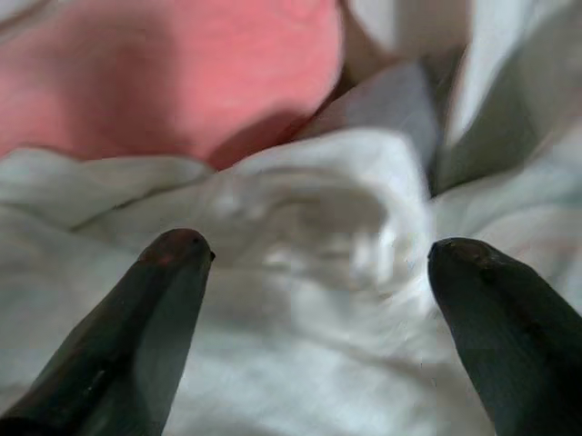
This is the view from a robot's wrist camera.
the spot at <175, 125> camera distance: 18.6 centimetres
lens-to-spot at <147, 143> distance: 18.3 centimetres
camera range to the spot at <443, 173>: 16.2 centimetres
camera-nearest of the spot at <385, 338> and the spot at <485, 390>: the spot at <485, 390>
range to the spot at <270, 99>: 20.5 centimetres
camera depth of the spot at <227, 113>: 19.6 centimetres
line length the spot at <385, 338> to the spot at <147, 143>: 14.3 centimetres
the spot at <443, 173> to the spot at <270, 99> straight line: 10.1 centimetres
